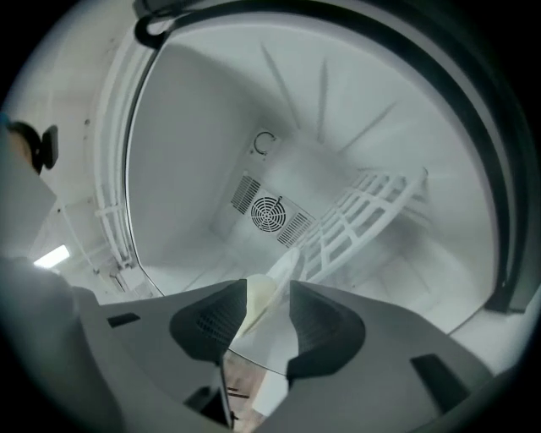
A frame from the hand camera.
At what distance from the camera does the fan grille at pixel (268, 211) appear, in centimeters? 27.2
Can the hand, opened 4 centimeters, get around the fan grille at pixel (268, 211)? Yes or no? No
